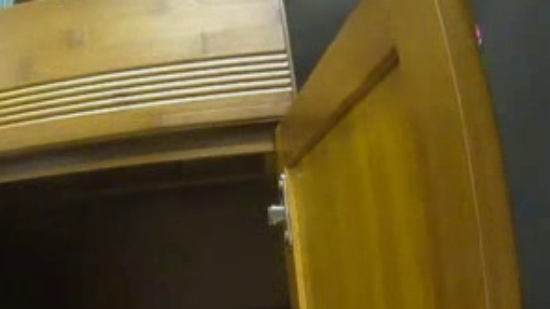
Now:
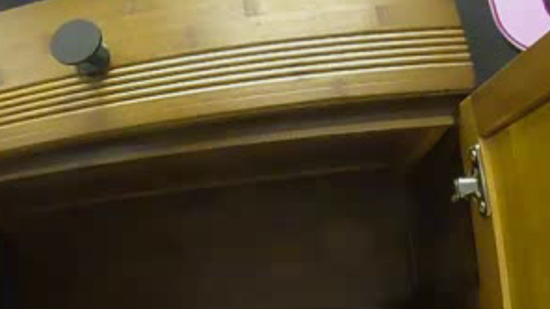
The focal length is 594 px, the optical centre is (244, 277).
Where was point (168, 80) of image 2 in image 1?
[6, 112]
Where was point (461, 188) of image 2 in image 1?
[273, 216]
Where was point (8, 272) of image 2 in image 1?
out of view
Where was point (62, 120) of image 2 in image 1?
out of view
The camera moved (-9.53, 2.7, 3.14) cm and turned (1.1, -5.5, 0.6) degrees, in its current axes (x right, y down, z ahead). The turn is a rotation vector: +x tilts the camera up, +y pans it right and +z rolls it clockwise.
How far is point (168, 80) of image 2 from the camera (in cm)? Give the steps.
In image 1: (6, 112)
Lens distortion: too large to triangulate
Depth by eye ≈ 41.9 cm
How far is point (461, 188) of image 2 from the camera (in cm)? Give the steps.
In image 1: (273, 216)
Lens distortion: too large to triangulate
Depth by eye ≈ 41.7 cm
